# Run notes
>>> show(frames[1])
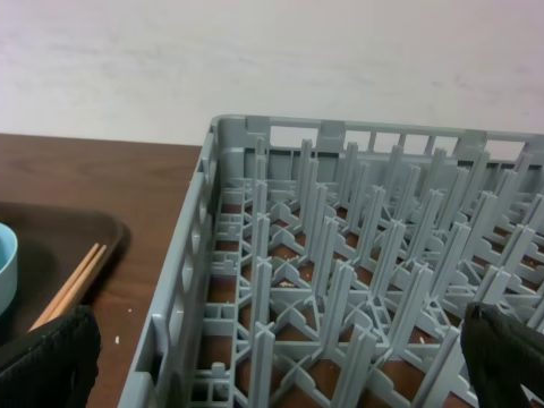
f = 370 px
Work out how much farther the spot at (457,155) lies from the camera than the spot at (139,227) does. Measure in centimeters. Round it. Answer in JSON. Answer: {"answer_cm": 7}
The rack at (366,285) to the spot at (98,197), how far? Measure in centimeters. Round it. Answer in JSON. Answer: {"answer_cm": 33}
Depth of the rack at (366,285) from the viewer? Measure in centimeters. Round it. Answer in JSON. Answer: {"answer_cm": 35}
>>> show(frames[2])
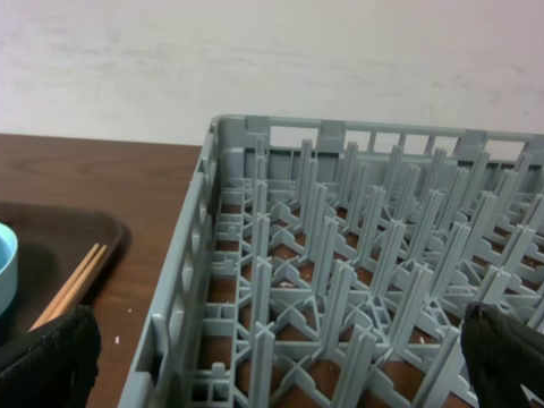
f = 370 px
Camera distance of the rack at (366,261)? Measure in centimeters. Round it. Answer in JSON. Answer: {"answer_cm": 36}
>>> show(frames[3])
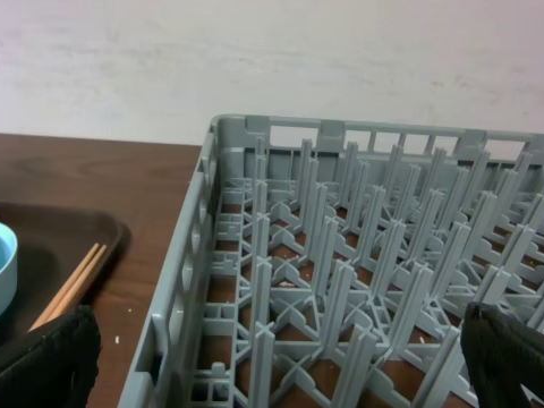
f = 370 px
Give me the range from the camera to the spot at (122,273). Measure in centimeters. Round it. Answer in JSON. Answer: {"answer_cm": 34}
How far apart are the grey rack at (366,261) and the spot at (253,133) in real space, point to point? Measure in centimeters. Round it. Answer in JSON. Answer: {"answer_cm": 20}
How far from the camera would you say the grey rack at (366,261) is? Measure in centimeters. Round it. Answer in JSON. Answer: {"answer_cm": 36}
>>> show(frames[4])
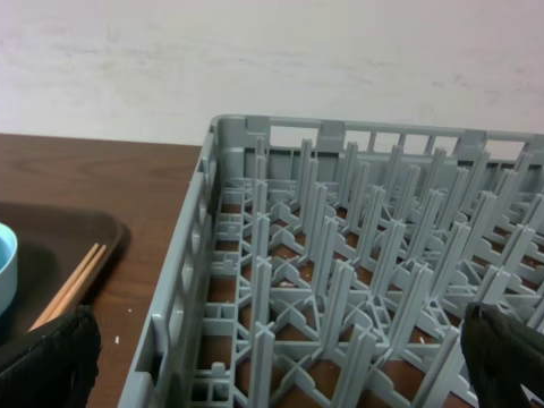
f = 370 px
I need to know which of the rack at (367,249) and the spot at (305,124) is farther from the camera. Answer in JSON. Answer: {"answer": "spot at (305,124)"}
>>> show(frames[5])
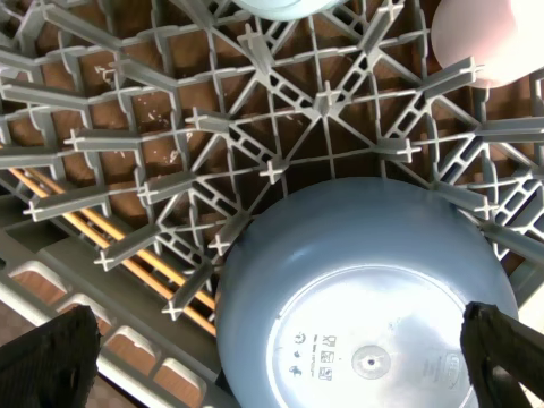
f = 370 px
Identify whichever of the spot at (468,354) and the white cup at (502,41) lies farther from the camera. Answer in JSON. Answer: {"answer": "white cup at (502,41)"}
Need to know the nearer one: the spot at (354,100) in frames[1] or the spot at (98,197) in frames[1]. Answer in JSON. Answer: {"answer": "spot at (98,197) in frames[1]"}
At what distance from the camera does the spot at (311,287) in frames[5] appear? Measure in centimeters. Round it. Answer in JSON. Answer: {"answer_cm": 20}
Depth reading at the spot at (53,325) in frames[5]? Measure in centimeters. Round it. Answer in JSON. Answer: {"answer_cm": 8}
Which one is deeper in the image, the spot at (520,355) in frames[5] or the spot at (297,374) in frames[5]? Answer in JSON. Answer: {"answer": "spot at (297,374) in frames[5]"}
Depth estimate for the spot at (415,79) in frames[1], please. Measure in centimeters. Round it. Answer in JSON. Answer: {"answer_cm": 55}
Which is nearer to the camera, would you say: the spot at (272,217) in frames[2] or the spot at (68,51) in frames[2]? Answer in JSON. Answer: {"answer": "spot at (272,217) in frames[2]"}
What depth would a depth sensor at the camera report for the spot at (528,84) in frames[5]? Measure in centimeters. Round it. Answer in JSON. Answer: {"answer_cm": 27}
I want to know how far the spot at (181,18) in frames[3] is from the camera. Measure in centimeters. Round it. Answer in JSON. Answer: {"answer_cm": 51}
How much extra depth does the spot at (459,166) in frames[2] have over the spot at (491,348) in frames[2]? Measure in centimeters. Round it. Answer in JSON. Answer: {"answer_cm": 41}
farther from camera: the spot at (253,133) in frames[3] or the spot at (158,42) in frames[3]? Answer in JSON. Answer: {"answer": "spot at (158,42) in frames[3]"}
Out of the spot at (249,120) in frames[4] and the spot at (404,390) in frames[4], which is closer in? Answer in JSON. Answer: {"answer": "spot at (404,390) in frames[4]"}
